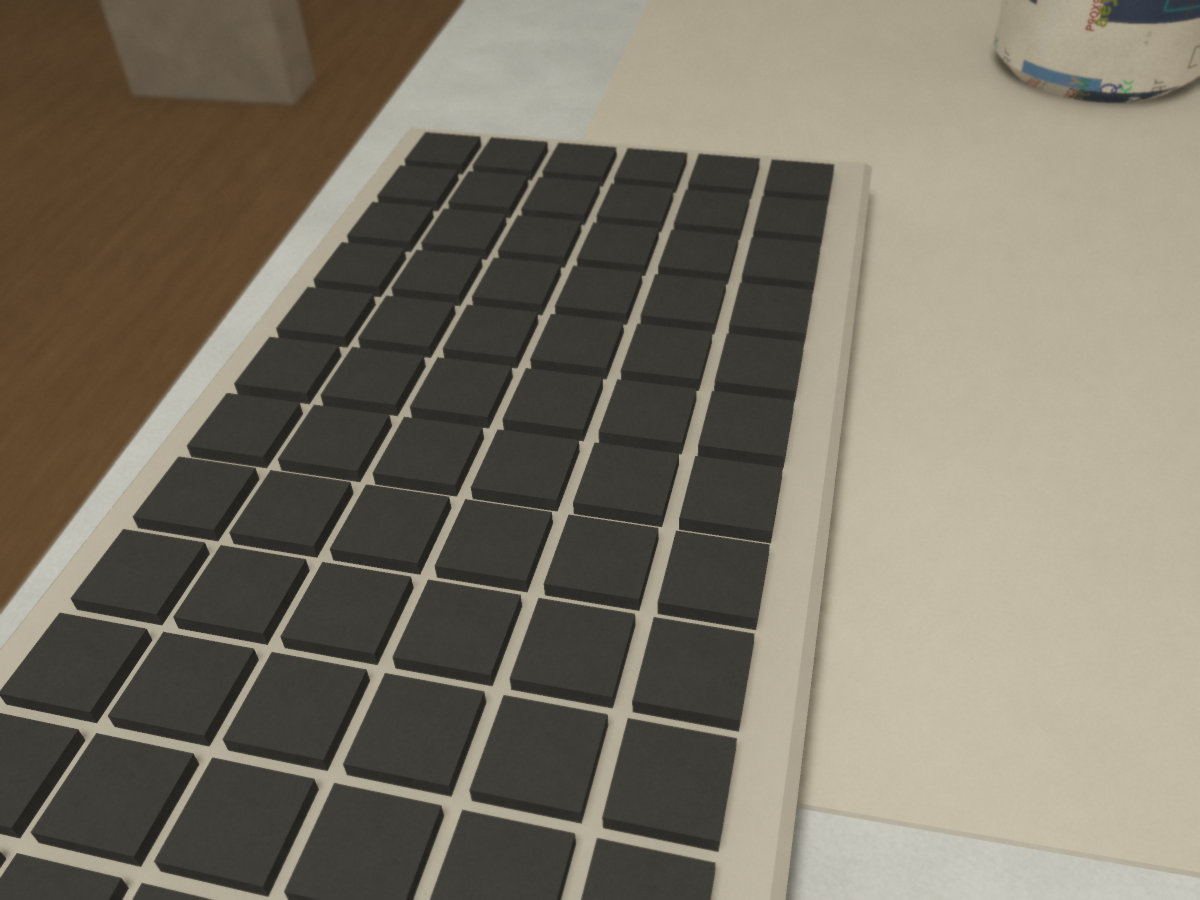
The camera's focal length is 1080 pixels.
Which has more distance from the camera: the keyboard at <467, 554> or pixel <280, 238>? pixel <280, 238>
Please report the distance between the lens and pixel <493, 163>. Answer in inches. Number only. 11.1
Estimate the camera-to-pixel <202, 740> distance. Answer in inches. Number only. 6.3
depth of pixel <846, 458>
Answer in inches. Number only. 8.7
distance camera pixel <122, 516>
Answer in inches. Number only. 7.7
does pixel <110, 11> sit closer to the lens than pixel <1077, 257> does no
